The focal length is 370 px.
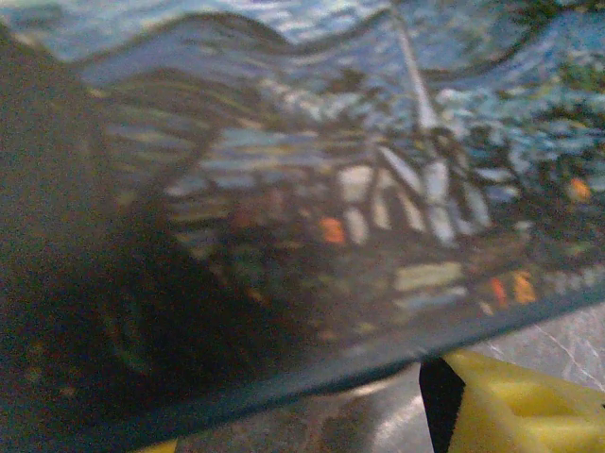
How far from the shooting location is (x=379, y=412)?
0.361ft

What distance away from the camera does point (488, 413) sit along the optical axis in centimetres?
6.2

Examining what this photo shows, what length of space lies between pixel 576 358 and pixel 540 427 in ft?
0.34

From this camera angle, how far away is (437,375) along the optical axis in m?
0.08

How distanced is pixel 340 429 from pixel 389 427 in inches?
0.62

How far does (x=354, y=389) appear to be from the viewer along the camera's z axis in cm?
10.9

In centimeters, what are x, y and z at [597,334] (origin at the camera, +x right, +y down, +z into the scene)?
(11.5, 4.1, 14.1)

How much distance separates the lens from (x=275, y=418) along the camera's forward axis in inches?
3.99

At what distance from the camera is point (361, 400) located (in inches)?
4.31

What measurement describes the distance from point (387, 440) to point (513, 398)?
2.00 inches

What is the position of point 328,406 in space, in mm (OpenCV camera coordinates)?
(9, 51, 106)

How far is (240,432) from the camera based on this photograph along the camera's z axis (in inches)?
3.86

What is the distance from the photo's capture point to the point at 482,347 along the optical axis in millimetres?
125

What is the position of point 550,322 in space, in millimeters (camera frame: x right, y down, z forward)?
(93, 35, 136)

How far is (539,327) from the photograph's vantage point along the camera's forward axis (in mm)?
134

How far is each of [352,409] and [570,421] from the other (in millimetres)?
61
